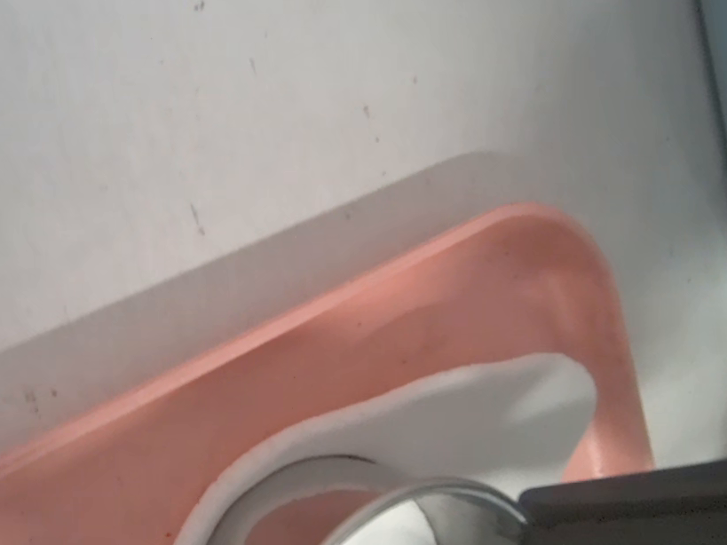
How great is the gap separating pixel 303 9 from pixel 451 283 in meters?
0.07

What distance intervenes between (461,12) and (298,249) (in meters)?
0.07

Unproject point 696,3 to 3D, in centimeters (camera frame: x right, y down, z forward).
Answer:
(9.6, -7.5, 22.8)

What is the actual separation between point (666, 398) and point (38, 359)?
0.19 m

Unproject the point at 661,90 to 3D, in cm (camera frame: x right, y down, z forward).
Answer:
(8.4, -4.9, 21.7)

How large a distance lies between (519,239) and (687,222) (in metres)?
0.08

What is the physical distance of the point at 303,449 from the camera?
0.12m

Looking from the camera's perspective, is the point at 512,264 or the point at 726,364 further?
the point at 726,364

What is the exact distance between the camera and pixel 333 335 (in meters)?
0.13

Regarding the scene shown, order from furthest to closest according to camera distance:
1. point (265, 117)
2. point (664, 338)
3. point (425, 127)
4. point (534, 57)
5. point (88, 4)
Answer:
point (664, 338) > point (534, 57) > point (425, 127) > point (265, 117) > point (88, 4)

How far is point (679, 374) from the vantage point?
0.22 meters

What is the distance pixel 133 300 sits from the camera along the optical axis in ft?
0.35

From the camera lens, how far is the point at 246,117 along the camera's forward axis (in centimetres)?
12.3

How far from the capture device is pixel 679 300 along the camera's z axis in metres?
0.22

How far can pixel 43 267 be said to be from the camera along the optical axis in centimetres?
9.7

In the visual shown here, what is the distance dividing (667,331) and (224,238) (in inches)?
6.13

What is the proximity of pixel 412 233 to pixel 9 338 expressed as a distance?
0.09 metres

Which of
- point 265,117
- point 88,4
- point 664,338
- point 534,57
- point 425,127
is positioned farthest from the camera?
point 664,338

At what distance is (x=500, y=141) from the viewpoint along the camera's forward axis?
169mm

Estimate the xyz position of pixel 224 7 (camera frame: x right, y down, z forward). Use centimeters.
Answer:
(-2.8, -4.9, 12.1)

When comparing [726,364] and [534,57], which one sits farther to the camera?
[726,364]

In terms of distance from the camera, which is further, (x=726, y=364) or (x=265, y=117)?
(x=726, y=364)

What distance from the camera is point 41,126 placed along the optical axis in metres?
0.10
